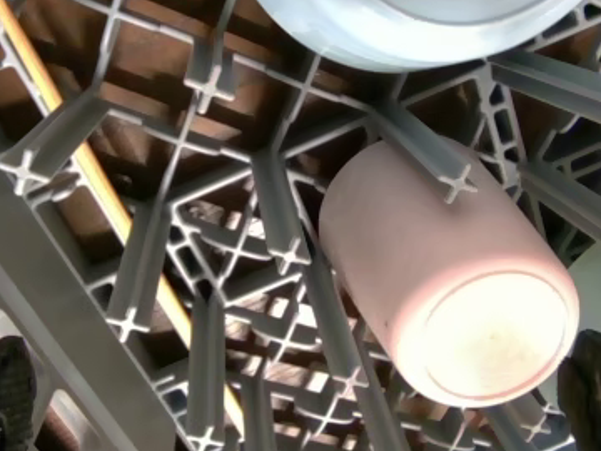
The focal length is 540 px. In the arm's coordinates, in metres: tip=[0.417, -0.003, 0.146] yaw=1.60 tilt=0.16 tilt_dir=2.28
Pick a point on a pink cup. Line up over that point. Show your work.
Pink cup: at (454, 278)
Going straight down, the gripper lands at: (250, 166)
Gap right in the image ≈ 0.052 m
Gap up in the image ≈ -0.010 m
Image right, in the arm's axes = (cos(yaw), sin(yaw)) = (cos(1.60), sin(1.60)) = (-0.029, 1.000)
Image up, in the arm's axes = (-sin(yaw), cos(yaw)) = (-1.000, -0.029)
Move = gap right × image right + gap up × image up = 0.052 × (-0.029, 1.000) + (-0.010) × (-1.000, -0.029) = (0.008, 0.052) m
New position = tip + move = (0.417, -0.003) + (0.008, 0.052) = (0.425, 0.049) m
Length of the move = √(0.008² + 0.052²) = 0.053 m
Lined up before the move (within 0.02 m)? 0.053 ≥ 0.02, so no
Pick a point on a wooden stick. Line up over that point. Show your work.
Wooden stick: at (114, 209)
Going straight down, the gripper lands at: (250, 166)
Gap right in the image ≈ -0.057 m
Gap up in the image ≈ -0.019 m
Image right, in the arm's axes = (cos(yaw), sin(yaw)) = (cos(1.60), sin(1.60)) = (-0.029, 1.000)
Image up, in the arm's axes = (-sin(yaw), cos(yaw)) = (-1.000, -0.029)
Move = gap right × image right + gap up × image up = -0.057 × (-0.029, 1.000) + (-0.019) × (-1.000, -0.029) = (0.021, -0.056) m
New position = tip + move = (0.417, -0.003) + (0.021, -0.056) = (0.438, -0.059) m
Length of the move = √(0.021² + (-0.056)²) = 0.060 m
Lined up before the move (within 0.02 m)? 0.060 ≥ 0.02, so no
